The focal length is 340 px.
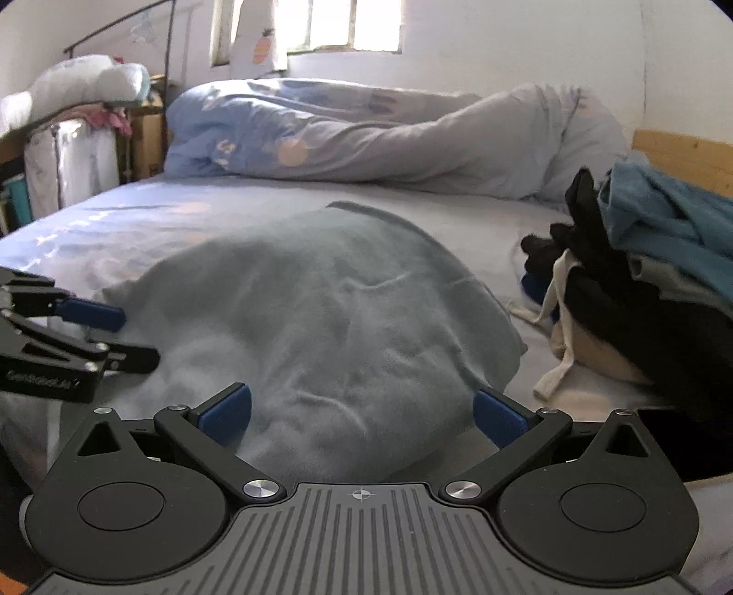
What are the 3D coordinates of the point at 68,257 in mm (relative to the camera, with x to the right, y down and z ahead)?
(-412, -70, 352)

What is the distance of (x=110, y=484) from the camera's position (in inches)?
1.83

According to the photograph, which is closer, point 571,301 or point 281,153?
point 571,301

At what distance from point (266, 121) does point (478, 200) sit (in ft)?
1.849

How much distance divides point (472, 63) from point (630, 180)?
1.216 meters

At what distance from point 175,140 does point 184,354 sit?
1.077 metres

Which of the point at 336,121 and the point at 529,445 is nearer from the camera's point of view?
the point at 529,445

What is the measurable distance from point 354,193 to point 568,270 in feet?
1.685

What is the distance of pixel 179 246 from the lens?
39.2 centimetres

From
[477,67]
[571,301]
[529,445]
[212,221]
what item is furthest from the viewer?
[477,67]

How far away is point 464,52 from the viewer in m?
1.006

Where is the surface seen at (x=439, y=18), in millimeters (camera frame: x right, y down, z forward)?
(303, -1121, 964)

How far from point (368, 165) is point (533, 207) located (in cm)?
42.3

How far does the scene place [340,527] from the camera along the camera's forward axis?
0.156 ft

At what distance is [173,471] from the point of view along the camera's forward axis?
0.056 m

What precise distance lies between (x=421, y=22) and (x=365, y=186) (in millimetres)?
892

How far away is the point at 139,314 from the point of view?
0.679ft

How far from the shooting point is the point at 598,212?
0.206m

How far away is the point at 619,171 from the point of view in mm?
177

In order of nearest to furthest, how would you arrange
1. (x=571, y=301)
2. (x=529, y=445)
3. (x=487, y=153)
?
1. (x=529, y=445)
2. (x=571, y=301)
3. (x=487, y=153)

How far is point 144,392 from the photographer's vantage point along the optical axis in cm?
16.3

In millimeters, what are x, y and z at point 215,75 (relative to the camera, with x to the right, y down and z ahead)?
(-678, -1077, 1231)
